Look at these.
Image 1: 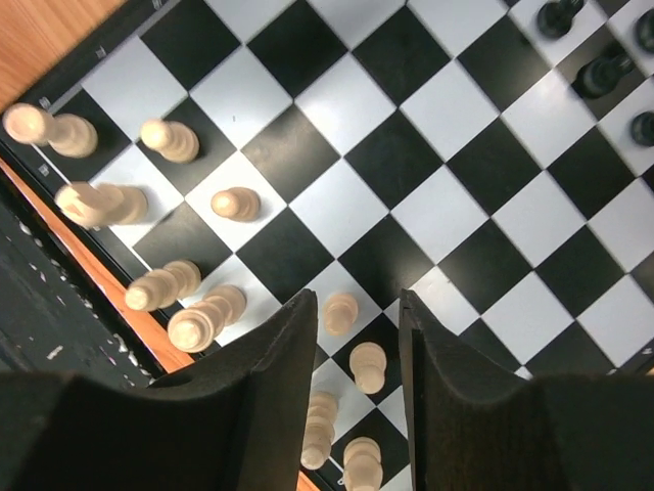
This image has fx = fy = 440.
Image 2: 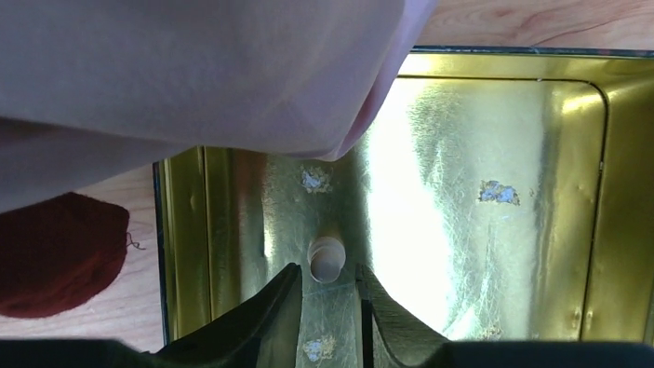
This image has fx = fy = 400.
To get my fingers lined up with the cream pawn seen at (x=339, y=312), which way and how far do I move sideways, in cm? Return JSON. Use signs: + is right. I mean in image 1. {"right_cm": -1.0}
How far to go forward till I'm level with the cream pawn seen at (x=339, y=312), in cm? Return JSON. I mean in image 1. {"answer_cm": 1.6}
